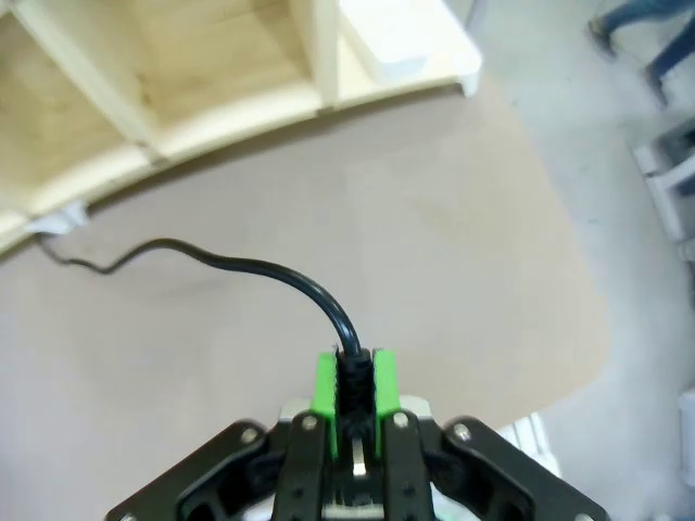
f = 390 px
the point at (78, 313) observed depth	41.2 cm
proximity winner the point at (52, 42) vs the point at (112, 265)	The point at (52, 42)
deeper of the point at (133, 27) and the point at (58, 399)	The point at (58, 399)
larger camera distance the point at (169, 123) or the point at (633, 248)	The point at (633, 248)
